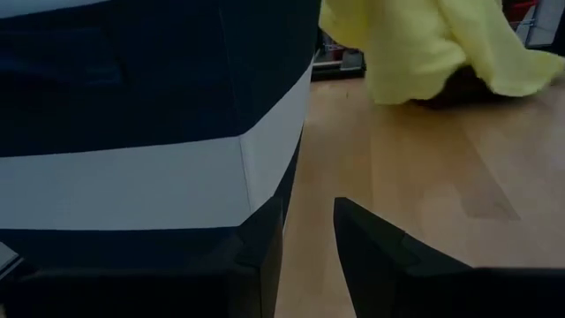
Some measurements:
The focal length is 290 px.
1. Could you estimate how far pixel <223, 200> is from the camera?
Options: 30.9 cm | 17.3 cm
17.3 cm
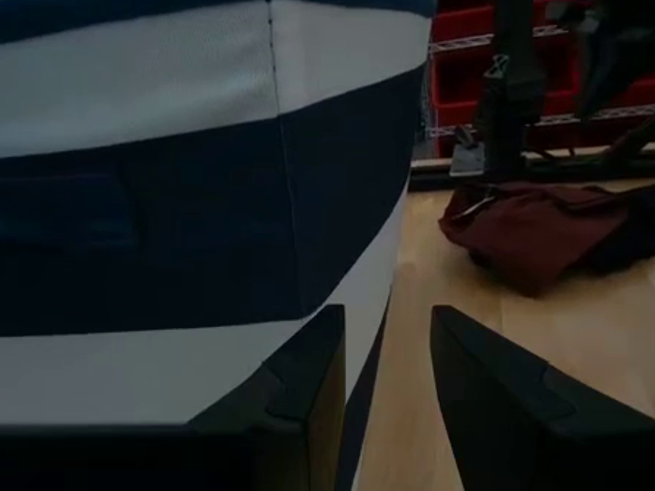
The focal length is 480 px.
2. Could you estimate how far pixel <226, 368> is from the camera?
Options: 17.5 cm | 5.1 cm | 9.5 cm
17.5 cm
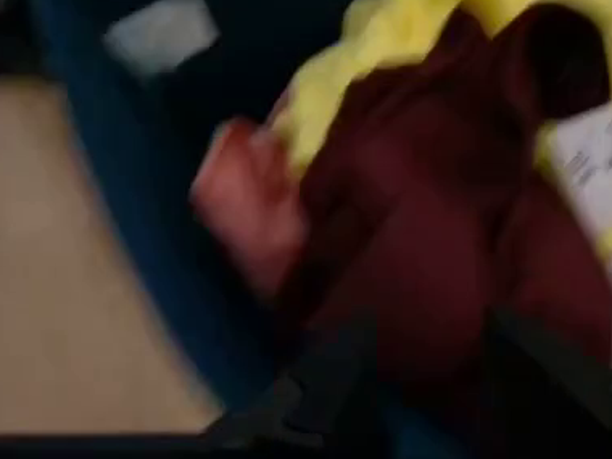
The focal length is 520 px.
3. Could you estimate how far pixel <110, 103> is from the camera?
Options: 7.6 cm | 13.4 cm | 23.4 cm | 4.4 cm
23.4 cm
